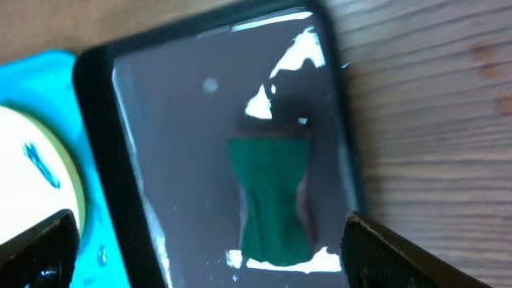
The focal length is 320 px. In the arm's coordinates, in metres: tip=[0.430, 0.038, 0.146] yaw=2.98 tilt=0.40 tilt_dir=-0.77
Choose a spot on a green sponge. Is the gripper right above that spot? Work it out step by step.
Green sponge: pixel (269, 158)
Going straight down, the gripper lands at: (276, 118)
Gap right in the image ~ -0.001 m
Gap up in the image ~ -0.023 m
Image right, in the arm's axes = (cos(yaw), sin(yaw)) = (cos(2.98), sin(2.98)) = (-0.987, 0.161)
Image up, in the arm's axes = (-sin(yaw), cos(yaw)) = (-0.161, -0.987)
Move = gap right * image right + gap up * image up = -0.001 * (-0.987, 0.161) + (-0.023) * (-0.161, -0.987) = (0.005, 0.023) m
New position = tip + move = (0.430, 0.038) + (0.005, 0.023) = (0.435, 0.061) m
Length of the move = sqrt(0.005**2 + 0.023**2) = 0.024 m
Lined up (within 0.02 m)? 0.024 >= 0.02, so no
